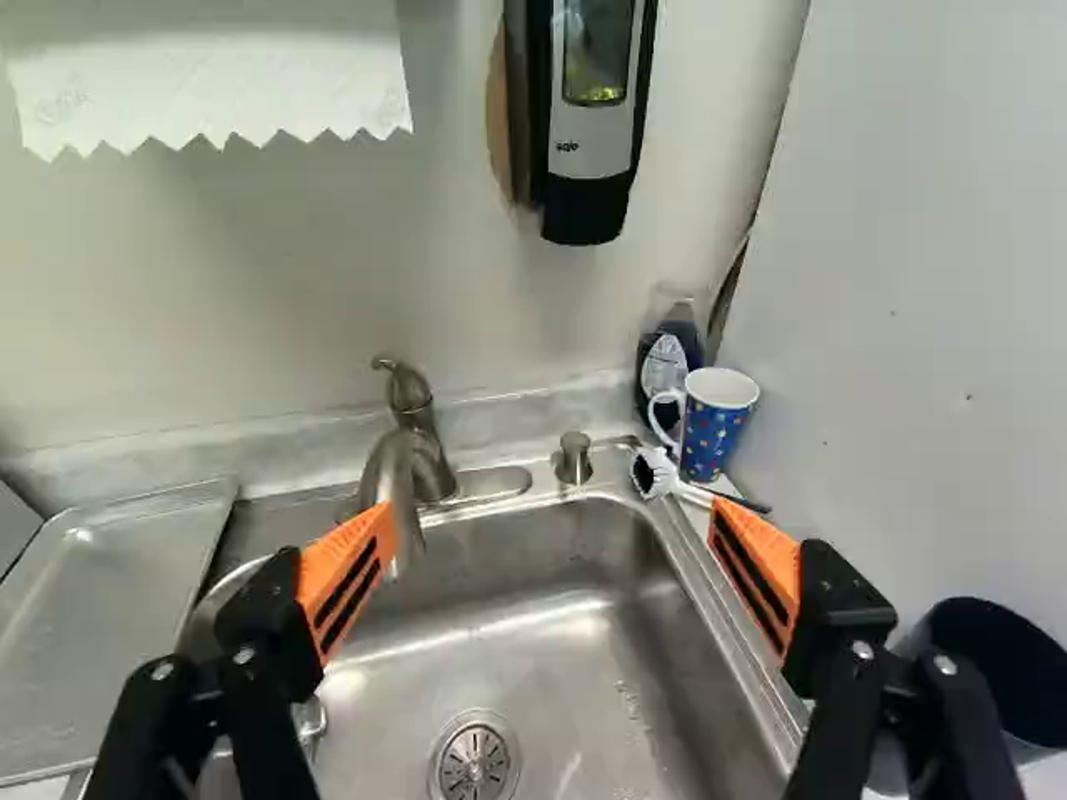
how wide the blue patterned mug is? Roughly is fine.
14cm.
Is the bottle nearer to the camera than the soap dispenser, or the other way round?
The soap dispenser.
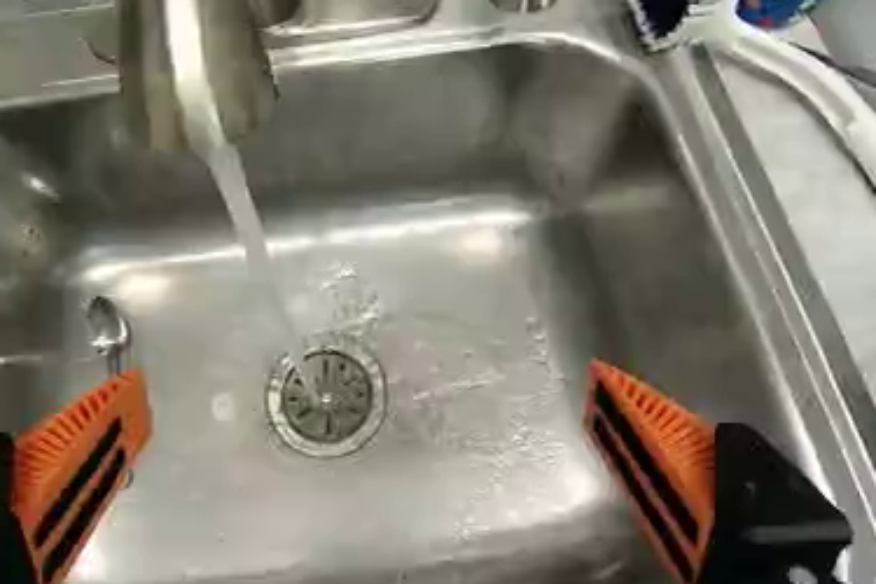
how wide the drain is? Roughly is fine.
11cm.
